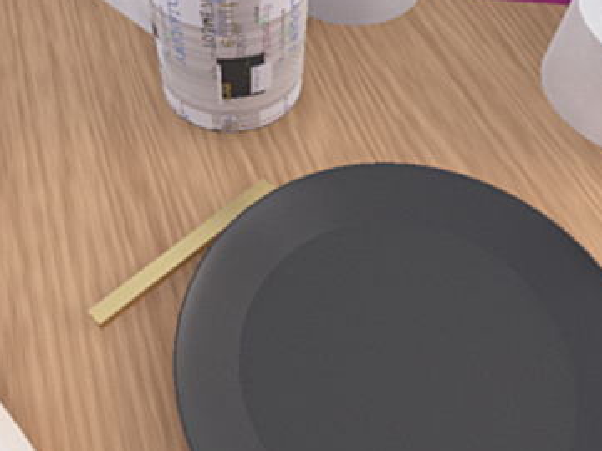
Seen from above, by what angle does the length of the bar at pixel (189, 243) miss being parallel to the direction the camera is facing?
Roughly 39°.

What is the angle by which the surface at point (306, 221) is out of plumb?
Roughly 65°.

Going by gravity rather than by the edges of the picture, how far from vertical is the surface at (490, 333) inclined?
Roughly 90°.

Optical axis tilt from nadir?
Roughly 33°.

